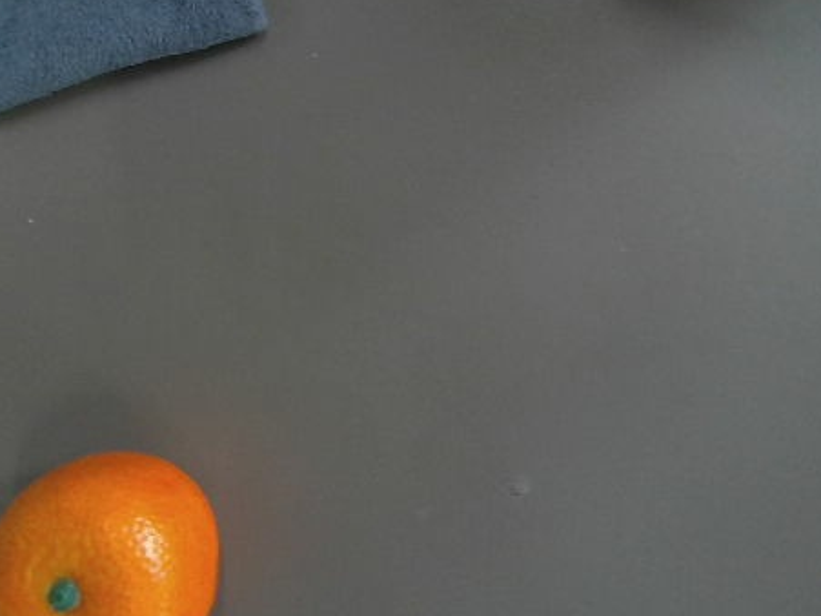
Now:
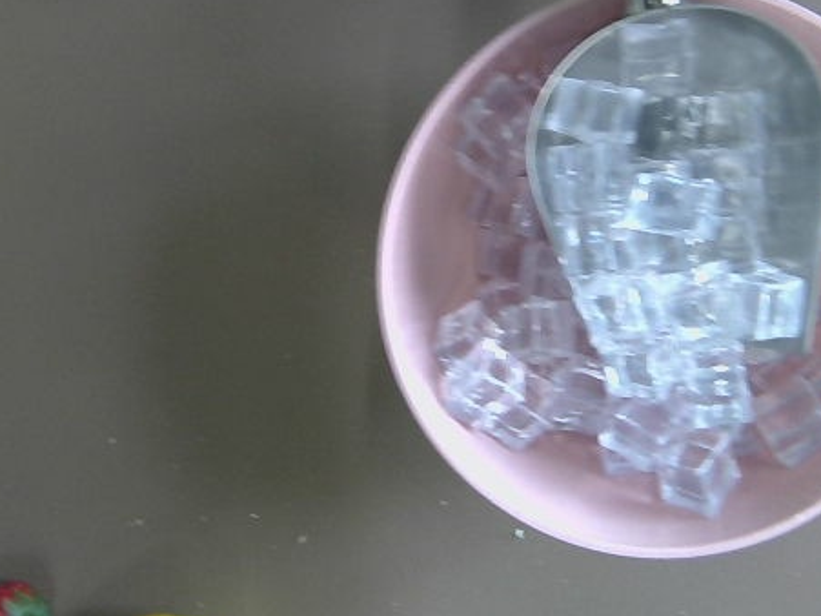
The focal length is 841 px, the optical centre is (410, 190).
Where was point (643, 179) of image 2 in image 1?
out of view
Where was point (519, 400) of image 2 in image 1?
out of view
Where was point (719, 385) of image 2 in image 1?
out of view
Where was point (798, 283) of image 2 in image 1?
out of view
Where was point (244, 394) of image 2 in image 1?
out of view
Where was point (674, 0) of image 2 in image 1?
out of view
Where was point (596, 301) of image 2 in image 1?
out of view
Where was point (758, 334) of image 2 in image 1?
out of view
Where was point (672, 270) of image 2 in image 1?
out of view
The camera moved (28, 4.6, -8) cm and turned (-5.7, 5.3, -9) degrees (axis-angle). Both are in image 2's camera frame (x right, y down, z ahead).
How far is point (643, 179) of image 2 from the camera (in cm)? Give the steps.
Match in image 1: out of view, so can't triangulate
Estimated depth ≈ 29.6 cm
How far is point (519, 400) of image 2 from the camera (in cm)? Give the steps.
Match in image 1: out of view, so can't triangulate
Estimated depth ≈ 32.0 cm
